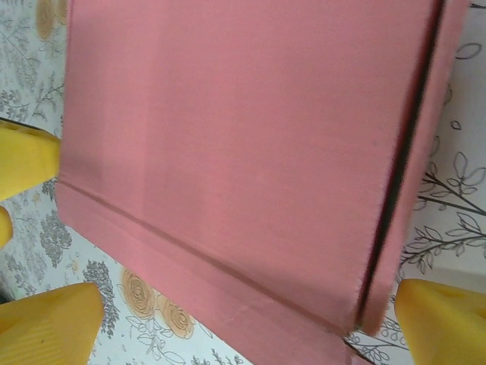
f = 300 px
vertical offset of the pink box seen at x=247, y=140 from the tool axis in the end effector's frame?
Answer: It's 4.2 centimetres up.
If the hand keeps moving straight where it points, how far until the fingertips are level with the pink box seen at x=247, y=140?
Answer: 2.8 centimetres ahead.
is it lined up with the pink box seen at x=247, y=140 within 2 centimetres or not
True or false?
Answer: false
